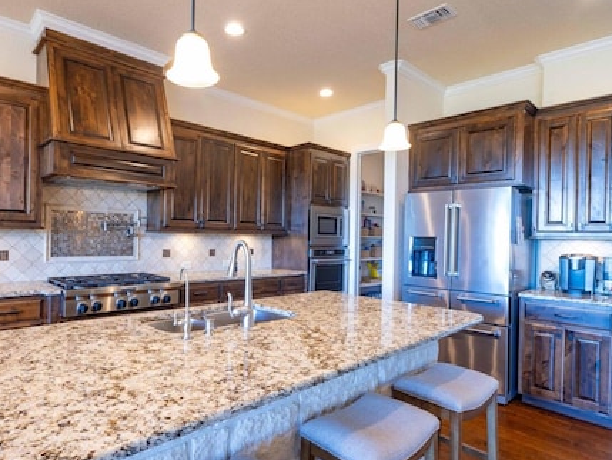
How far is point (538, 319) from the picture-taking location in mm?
3274

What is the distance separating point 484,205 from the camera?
3.48 meters

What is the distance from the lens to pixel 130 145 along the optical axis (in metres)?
3.18

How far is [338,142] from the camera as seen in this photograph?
5.44m

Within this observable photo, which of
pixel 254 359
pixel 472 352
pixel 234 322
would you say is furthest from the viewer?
pixel 472 352

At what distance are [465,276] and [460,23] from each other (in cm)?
201

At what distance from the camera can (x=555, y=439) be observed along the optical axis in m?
2.78

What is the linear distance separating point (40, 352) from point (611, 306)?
3426 mm

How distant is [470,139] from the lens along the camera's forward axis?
3.73 meters

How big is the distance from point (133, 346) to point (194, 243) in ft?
9.75

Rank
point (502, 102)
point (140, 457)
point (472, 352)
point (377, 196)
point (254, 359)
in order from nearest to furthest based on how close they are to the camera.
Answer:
1. point (140, 457)
2. point (254, 359)
3. point (472, 352)
4. point (502, 102)
5. point (377, 196)

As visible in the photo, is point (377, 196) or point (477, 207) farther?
point (377, 196)

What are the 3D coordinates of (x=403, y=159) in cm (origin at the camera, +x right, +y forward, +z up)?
(94, 413, 70)

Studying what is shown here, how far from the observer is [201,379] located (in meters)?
1.07

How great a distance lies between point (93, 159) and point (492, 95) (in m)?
3.82

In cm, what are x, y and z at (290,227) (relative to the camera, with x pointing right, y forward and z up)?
(-21, 480, 2)

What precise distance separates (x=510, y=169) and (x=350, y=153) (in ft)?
6.92

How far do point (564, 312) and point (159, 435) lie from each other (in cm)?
326

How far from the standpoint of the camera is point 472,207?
3.54 metres

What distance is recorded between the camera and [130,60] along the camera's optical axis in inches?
130

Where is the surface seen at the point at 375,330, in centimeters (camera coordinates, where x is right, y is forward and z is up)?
(29, 171, -42)

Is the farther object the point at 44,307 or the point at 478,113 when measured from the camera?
the point at 478,113

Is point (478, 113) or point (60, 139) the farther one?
point (478, 113)
